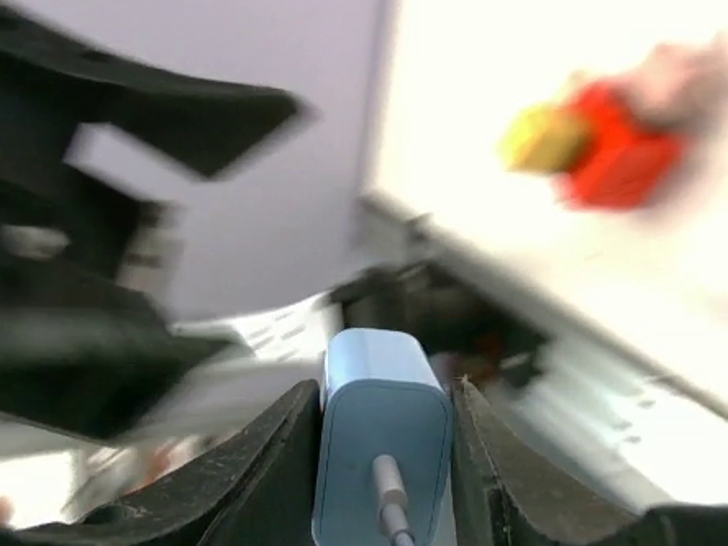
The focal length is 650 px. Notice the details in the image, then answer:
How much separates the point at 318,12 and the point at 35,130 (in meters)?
0.57

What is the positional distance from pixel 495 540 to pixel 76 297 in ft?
0.70

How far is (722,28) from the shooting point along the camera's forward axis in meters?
0.39

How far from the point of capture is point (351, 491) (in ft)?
0.44

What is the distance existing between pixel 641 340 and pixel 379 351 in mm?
358

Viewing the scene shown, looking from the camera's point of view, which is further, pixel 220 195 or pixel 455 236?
pixel 220 195

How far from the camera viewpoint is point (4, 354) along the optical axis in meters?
0.20

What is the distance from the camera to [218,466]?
0.09 metres

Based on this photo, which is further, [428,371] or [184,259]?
[184,259]

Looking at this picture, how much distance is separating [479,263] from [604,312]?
17.3 centimetres

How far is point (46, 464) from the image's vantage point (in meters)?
0.86

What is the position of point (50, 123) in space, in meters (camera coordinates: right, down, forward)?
(-0.117, -0.055, 0.251)

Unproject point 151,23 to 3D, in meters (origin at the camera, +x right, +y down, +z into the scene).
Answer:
(-0.218, -0.256, 0.694)

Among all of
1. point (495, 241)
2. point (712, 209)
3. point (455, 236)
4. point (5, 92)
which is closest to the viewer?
point (5, 92)

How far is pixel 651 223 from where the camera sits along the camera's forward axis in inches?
17.41

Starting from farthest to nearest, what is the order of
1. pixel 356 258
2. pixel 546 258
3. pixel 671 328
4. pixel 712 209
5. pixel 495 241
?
pixel 356 258, pixel 495 241, pixel 546 258, pixel 671 328, pixel 712 209

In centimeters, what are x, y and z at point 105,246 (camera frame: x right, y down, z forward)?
(-10.5, -1.0, 27.1)

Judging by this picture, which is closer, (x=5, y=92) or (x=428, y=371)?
(x=428, y=371)

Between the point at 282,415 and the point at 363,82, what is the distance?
2.406 feet

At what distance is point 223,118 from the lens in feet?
0.80

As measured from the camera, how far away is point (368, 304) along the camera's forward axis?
1.771ft

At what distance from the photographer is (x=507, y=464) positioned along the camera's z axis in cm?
9.1

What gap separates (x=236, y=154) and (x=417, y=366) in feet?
0.50
